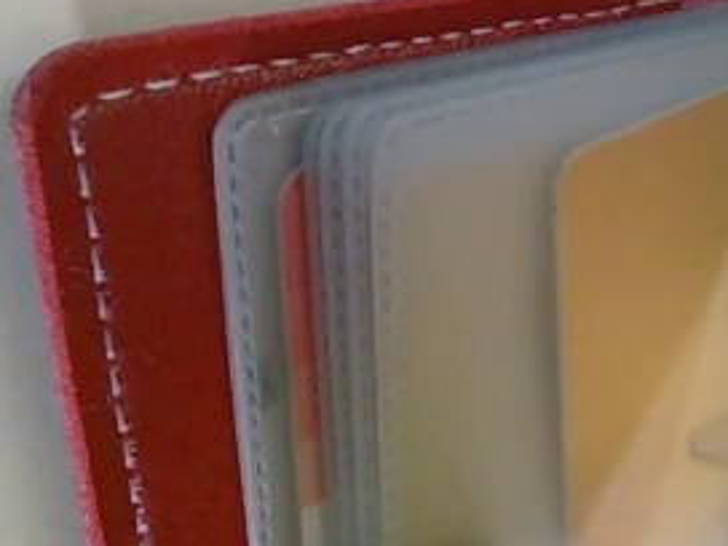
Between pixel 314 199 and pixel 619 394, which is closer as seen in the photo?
pixel 314 199

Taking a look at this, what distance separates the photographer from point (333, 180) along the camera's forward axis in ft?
0.248

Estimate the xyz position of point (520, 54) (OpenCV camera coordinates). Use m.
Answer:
(0.013, -0.017, 0.083)

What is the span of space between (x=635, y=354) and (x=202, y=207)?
45 mm

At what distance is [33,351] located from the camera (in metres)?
0.077

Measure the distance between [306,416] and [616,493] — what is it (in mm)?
37

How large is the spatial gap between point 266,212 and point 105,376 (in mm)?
16

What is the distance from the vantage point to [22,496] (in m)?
0.081

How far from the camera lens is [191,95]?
72mm

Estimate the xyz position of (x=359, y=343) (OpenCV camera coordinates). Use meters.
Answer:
(0.000, 0.005, 0.081)

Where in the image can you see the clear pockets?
[445,255]

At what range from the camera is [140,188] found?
72 mm

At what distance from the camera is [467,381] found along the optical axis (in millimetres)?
87

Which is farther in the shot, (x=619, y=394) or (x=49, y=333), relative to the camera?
(x=619, y=394)

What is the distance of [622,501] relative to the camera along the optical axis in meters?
0.104

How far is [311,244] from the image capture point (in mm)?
78

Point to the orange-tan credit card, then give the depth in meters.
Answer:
(686, 309), 0.099 meters
